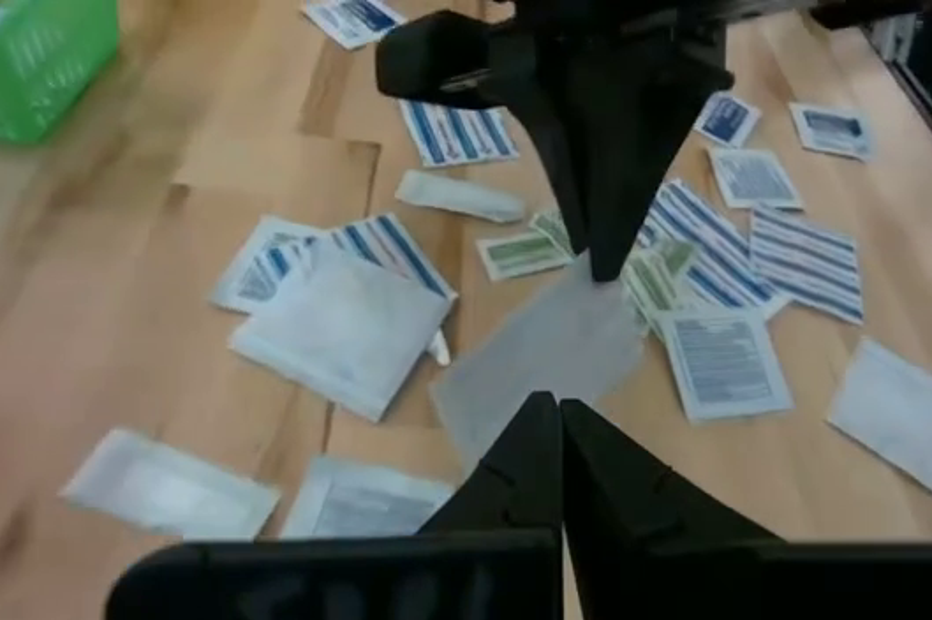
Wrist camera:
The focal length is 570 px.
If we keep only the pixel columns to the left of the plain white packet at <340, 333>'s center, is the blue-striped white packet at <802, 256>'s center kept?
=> No
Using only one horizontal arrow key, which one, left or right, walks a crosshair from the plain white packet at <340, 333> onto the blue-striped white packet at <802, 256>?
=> Right
